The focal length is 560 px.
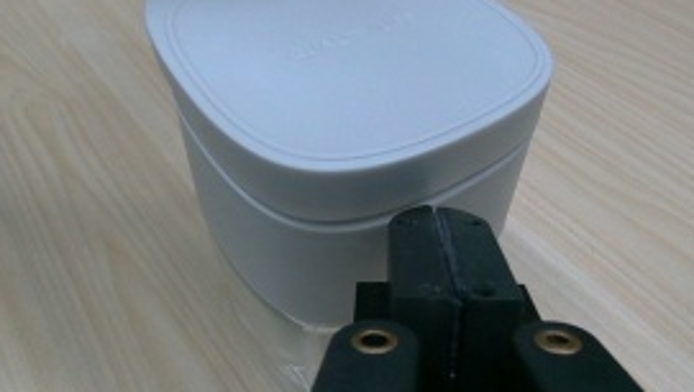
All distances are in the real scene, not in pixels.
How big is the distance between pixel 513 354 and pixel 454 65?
0.06m

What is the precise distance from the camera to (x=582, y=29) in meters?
0.34

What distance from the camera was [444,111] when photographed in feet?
0.34

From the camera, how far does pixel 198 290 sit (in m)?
0.21

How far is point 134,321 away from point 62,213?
6.4 cm

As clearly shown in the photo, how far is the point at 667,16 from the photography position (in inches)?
13.89

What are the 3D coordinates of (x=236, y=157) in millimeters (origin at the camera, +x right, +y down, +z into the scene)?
(-19, -7, 101)

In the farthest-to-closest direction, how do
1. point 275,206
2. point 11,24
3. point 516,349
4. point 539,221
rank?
1. point 11,24
2. point 539,221
3. point 275,206
4. point 516,349

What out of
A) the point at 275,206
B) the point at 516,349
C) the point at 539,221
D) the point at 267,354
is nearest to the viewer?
the point at 516,349

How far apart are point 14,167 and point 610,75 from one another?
0.997ft

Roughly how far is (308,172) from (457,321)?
0.04 metres

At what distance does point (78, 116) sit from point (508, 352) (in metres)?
0.26

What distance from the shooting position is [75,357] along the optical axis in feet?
0.63

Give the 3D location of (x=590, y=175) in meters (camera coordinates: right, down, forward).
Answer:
(0.114, -0.010, 0.254)

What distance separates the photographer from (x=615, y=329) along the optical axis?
0.20m

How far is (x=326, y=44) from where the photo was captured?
117 millimetres

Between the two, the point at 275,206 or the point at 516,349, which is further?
the point at 275,206

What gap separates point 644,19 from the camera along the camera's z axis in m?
0.35

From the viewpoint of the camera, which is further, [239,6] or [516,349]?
[239,6]

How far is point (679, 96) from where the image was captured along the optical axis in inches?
11.67

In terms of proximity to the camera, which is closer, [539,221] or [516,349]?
[516,349]

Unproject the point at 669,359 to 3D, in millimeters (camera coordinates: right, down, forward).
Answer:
(118, 60, 192)

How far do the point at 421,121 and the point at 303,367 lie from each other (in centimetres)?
11.8
